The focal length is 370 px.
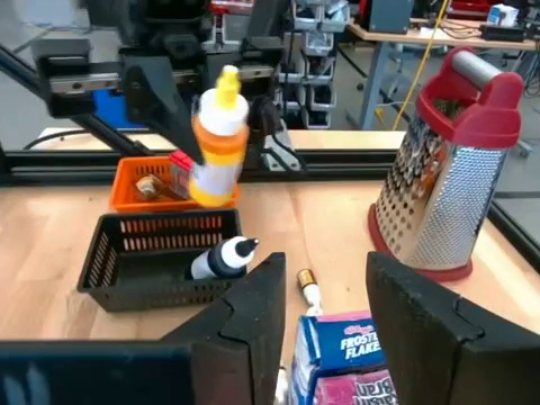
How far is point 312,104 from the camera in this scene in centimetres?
223.9

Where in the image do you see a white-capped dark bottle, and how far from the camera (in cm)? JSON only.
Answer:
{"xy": [223, 259], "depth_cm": 34.2}

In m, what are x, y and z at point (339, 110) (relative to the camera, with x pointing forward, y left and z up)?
(2.934, -0.567, 0.747)

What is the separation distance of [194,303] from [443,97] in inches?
14.39

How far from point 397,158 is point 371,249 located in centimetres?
12.5

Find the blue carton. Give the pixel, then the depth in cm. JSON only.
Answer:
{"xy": [335, 336], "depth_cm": 22.7}

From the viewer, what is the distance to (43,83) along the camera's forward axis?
239 millimetres

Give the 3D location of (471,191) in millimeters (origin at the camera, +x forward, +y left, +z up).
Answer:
(374, -215, 12)

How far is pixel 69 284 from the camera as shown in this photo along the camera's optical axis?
410 mm

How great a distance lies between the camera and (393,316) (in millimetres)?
83

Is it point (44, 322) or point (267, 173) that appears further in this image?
point (267, 173)

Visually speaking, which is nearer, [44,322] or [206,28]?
[206,28]

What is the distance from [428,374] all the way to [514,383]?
0.081ft

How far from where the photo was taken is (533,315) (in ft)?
1.33

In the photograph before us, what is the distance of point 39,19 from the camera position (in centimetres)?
415.9

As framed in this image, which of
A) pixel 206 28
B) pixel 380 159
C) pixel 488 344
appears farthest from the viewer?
pixel 380 159

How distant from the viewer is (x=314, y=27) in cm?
194.8

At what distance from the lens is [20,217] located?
494mm

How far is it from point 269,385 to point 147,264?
0.39 m
